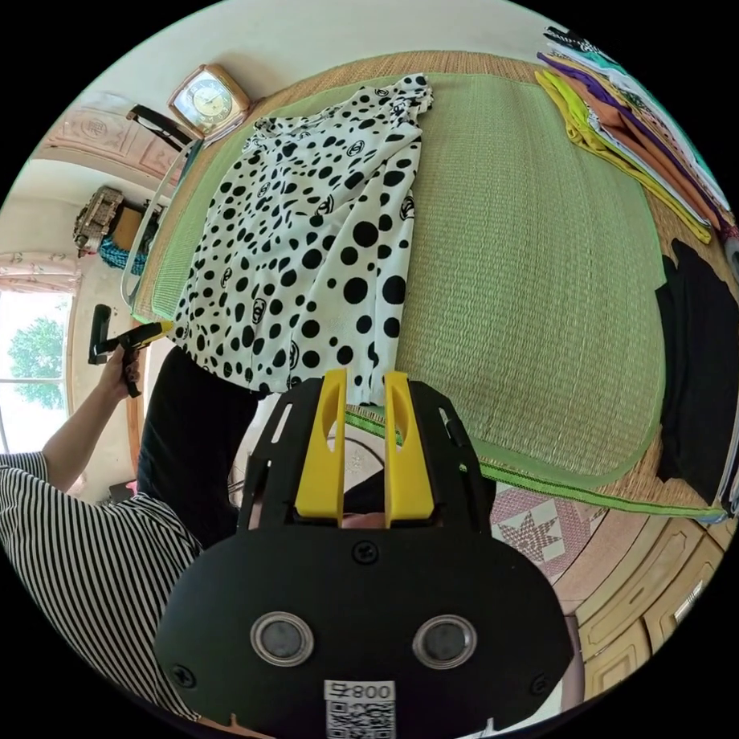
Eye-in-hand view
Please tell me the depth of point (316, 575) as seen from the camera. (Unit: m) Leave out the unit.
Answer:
0.037
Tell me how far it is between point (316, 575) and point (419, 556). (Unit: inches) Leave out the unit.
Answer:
1.0
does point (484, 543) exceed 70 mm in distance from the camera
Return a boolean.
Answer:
False
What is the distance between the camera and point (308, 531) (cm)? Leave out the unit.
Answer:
4.6
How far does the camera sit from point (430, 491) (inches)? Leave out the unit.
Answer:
2.5
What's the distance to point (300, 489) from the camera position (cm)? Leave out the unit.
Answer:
6.1
